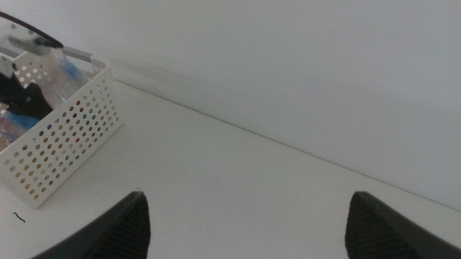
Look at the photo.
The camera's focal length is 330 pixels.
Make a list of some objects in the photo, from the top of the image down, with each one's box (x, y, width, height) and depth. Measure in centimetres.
1. clear plastic bottle: [40, 50, 46, 59]; 67.6 cm
2. white perforated basket: [0, 53, 122, 155]; 50.3 cm

